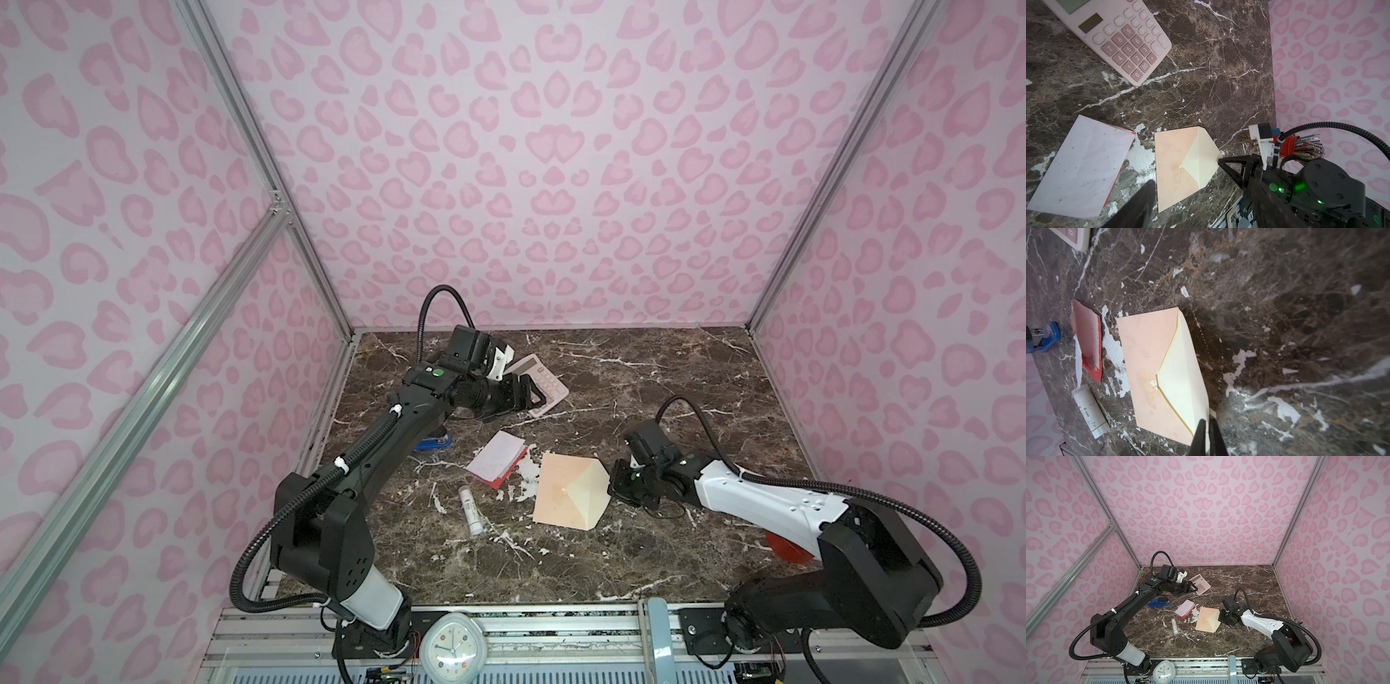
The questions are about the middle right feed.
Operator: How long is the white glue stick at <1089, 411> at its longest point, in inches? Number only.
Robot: 3.7
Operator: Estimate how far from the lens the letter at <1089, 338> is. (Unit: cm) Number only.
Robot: 22.6
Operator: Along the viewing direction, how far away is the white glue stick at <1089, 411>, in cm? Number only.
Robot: 24.6
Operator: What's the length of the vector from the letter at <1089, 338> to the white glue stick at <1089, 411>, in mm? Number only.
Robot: 134
